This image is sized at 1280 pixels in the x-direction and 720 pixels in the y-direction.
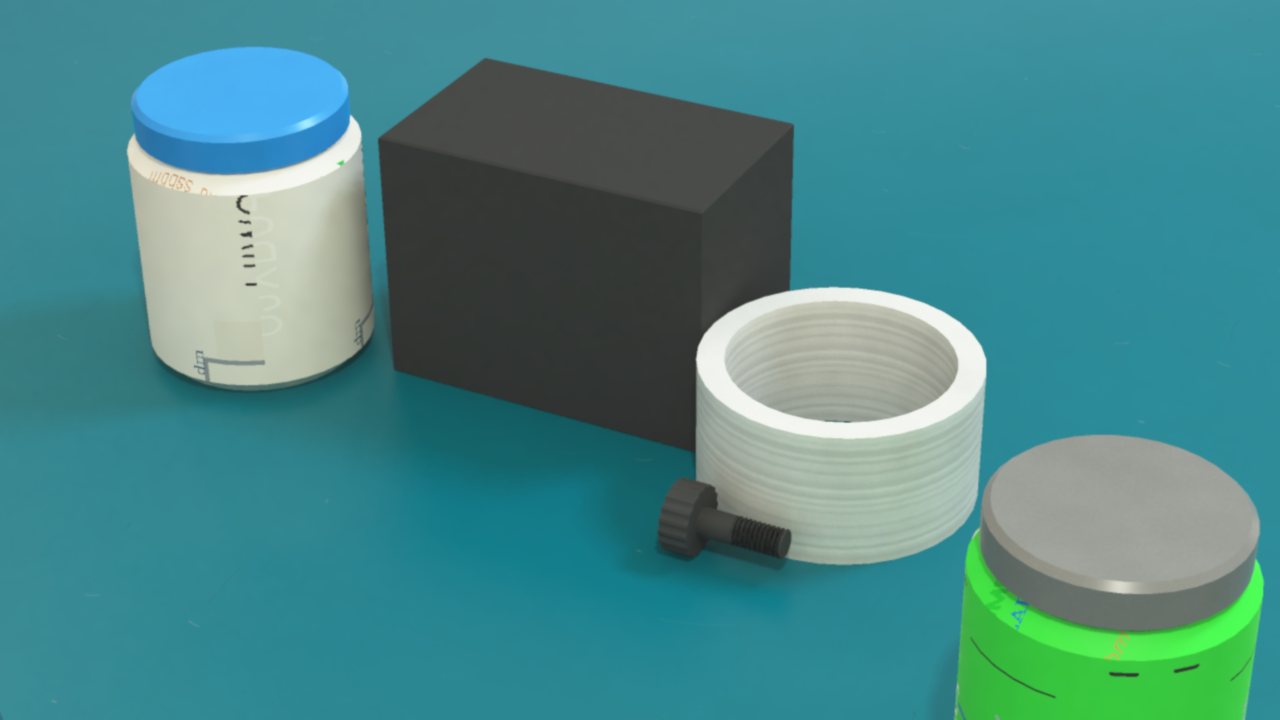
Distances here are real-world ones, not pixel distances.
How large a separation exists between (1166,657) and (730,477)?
0.727 feet

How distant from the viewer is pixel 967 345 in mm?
839

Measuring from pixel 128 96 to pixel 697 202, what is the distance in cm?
38.2

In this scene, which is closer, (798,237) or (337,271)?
(337,271)

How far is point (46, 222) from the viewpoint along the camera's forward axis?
1019 mm

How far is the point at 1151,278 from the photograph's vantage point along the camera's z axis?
3.191 ft

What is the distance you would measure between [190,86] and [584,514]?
0.206m

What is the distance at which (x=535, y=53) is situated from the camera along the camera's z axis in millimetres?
1151

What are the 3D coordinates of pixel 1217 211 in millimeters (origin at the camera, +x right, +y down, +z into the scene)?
(229, -59, 1018)

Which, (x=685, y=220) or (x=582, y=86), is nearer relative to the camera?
(x=685, y=220)

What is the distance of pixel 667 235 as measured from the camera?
2.736 feet

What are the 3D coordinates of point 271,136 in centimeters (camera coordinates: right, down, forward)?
(-12.3, -7.5, 85.9)

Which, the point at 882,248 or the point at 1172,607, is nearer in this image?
the point at 1172,607

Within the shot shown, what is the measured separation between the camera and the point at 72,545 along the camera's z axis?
0.830 meters

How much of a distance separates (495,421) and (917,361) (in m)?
0.148

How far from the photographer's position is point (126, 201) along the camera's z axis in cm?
103.3

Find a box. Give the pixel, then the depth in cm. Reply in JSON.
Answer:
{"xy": [578, 241], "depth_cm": 85.2}

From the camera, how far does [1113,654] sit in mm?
626
